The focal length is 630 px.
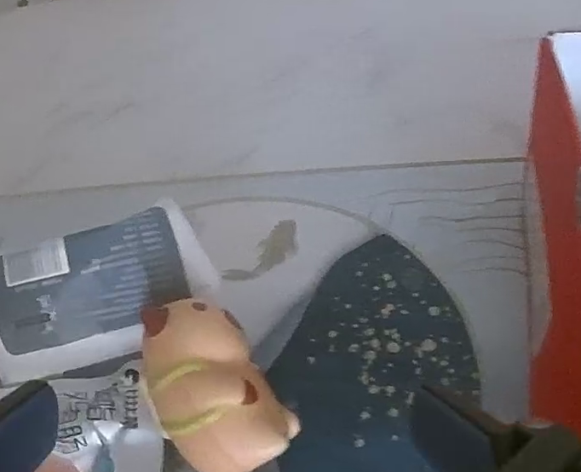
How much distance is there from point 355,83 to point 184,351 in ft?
0.87

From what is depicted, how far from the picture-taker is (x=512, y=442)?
9.0 cm

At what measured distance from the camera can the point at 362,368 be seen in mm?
289

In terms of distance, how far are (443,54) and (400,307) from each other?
22.9 cm

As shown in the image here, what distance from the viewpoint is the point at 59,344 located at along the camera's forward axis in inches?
10.82

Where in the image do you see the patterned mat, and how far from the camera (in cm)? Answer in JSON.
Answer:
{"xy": [388, 342], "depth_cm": 29.6}

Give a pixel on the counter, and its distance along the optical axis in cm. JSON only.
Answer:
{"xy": [251, 70], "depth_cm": 46.6}

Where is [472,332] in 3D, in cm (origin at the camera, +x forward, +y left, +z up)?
(29.4, -8.8, -4.6)

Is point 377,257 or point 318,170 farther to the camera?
point 318,170

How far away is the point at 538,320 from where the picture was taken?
26.6 centimetres

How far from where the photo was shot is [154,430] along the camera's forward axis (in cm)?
25.6

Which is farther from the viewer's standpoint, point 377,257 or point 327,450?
point 377,257

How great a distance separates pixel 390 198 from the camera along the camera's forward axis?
1.178 feet

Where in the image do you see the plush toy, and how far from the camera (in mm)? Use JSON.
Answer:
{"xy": [221, 385], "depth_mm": 233}

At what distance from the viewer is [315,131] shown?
0.41 meters

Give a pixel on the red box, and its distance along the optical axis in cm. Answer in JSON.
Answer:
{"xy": [575, 257], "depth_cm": 20.9}

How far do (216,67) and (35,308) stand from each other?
0.27 meters

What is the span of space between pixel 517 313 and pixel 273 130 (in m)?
0.20

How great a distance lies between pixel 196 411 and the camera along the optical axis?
231 millimetres

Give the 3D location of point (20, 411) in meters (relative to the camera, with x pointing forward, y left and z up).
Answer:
(0.111, 0.051, -0.034)

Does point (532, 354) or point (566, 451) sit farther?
point (532, 354)
